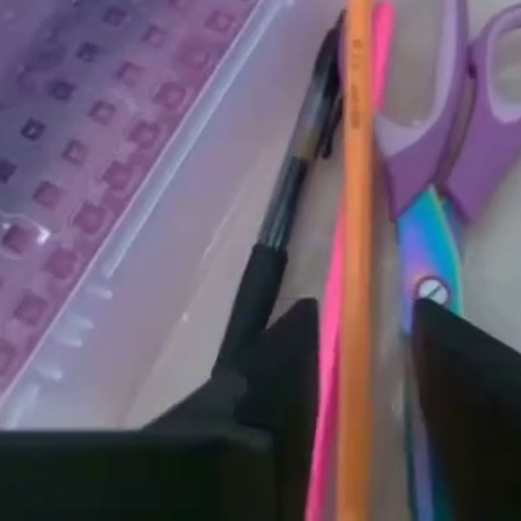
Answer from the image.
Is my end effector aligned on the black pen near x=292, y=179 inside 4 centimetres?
yes
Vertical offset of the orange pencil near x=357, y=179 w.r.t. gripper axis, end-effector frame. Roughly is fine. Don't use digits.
up: two centimetres
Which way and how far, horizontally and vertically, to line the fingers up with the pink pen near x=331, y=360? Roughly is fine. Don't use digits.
left: one centimetre, down: two centimetres
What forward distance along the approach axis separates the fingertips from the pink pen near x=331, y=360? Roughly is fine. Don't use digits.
two centimetres
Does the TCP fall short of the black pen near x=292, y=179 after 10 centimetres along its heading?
no
